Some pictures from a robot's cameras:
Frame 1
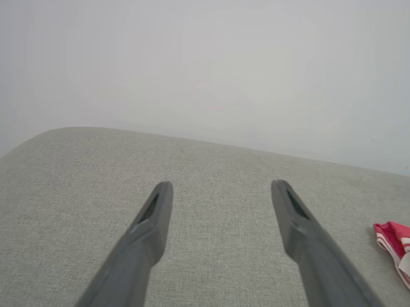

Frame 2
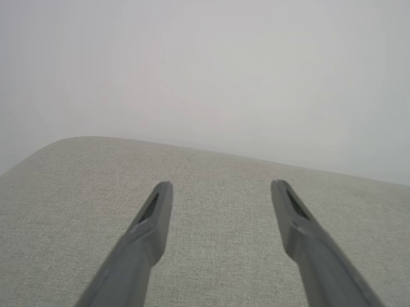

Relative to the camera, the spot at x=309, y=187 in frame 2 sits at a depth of 0.360 metres.
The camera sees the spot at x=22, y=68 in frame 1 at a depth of 0.539 metres.
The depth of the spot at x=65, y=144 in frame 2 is 0.461 metres.
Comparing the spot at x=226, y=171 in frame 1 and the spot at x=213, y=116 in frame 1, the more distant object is the spot at x=213, y=116 in frame 1.
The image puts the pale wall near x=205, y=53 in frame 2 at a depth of 0.534 metres.
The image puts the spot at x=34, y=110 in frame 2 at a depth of 0.601 metres.
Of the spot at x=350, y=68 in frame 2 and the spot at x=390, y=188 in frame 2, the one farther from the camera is the spot at x=350, y=68 in frame 2.
